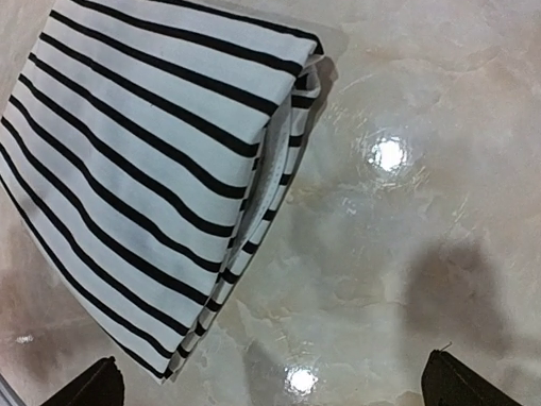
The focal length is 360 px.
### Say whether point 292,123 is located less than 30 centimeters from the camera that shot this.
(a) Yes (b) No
(a)

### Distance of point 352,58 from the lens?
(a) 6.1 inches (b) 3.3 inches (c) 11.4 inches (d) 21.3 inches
(a)

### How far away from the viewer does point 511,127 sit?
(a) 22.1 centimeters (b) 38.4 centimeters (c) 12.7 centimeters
(c)

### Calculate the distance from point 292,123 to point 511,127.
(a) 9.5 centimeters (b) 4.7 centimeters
(a)

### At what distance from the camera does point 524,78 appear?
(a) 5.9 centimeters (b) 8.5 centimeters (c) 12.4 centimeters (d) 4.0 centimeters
(c)

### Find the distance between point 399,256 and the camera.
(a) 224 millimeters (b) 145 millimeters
(b)

